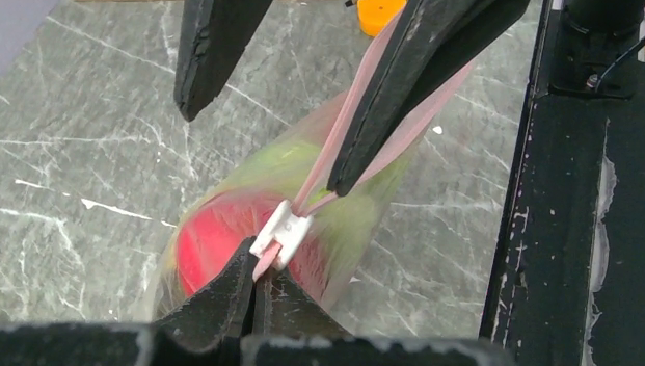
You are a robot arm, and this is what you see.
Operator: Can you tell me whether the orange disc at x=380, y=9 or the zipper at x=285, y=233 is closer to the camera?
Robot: zipper
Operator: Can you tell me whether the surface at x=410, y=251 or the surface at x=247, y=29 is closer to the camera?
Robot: surface at x=247, y=29
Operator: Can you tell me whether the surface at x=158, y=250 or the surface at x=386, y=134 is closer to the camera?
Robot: surface at x=386, y=134
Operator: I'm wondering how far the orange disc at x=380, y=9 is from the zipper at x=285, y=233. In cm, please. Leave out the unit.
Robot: 48.1
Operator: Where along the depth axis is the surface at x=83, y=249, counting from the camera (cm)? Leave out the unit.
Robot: 45.5
